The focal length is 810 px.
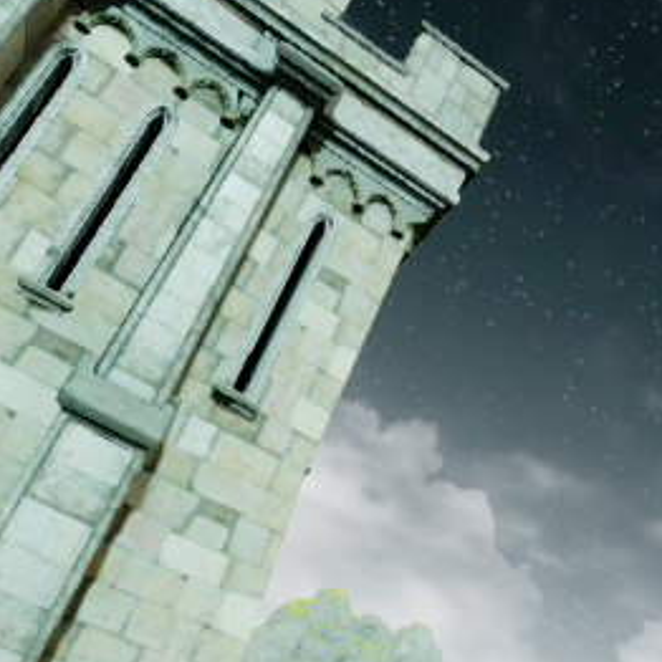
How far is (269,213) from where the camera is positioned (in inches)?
359

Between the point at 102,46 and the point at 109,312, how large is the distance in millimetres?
2861

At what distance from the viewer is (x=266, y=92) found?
933 cm

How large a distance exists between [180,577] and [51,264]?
3.14 meters

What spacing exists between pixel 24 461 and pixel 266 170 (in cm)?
382

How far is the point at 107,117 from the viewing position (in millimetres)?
8895

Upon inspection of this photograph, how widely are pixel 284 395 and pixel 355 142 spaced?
3093 mm

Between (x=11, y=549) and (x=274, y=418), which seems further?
(x=274, y=418)

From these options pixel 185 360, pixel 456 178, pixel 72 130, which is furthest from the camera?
pixel 456 178

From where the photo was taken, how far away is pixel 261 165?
8.93 metres

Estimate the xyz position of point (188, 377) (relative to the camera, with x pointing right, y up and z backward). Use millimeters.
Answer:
(-1355, -509, -8048)

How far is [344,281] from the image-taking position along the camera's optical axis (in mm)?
9134

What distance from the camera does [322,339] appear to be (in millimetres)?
8744

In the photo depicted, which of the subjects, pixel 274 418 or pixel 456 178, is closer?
pixel 274 418

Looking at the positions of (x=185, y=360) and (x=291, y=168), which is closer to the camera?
(x=185, y=360)

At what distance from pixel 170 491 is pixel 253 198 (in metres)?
3.12

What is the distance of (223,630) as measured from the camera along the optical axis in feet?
23.0

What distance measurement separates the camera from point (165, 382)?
758cm

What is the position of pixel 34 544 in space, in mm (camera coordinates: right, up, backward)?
(-2318, -1701, -6355)

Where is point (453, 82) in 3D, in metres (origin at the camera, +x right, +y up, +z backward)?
(1.53, 2.87, -10.54)

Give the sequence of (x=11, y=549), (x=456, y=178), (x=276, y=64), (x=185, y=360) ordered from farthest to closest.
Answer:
(x=456, y=178) > (x=276, y=64) > (x=185, y=360) > (x=11, y=549)

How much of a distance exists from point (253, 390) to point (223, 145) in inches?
107

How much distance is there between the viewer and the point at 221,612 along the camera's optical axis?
709 cm
